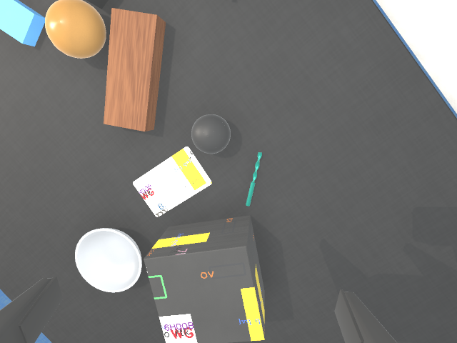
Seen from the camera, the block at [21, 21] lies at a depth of thirty-three centimetres.
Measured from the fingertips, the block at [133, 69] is twenty-eight centimetres away.
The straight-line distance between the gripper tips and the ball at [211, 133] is twenty-three centimetres.
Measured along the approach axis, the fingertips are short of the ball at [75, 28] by twenty-five centimetres.
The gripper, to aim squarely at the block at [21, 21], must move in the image up.
